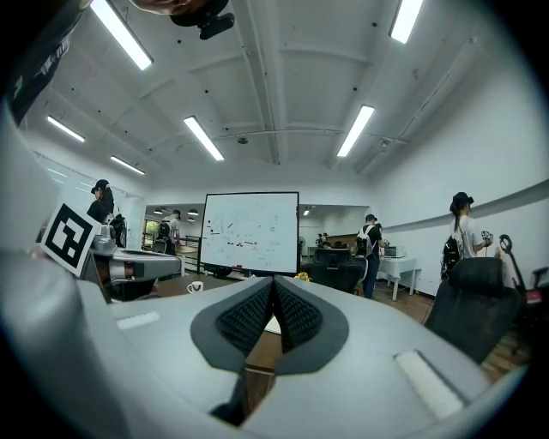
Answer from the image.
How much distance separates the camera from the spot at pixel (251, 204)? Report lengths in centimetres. Around 148.3 cm.
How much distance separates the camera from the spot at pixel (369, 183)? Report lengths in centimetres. Around 332.9 cm.
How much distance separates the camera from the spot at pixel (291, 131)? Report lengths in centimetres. Around 197.2 cm.
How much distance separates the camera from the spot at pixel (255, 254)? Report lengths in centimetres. Around 136.4 cm.
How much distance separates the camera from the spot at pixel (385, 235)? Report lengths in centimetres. Around 269.7 cm.
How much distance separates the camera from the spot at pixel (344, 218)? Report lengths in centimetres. Around 455.4 cm.
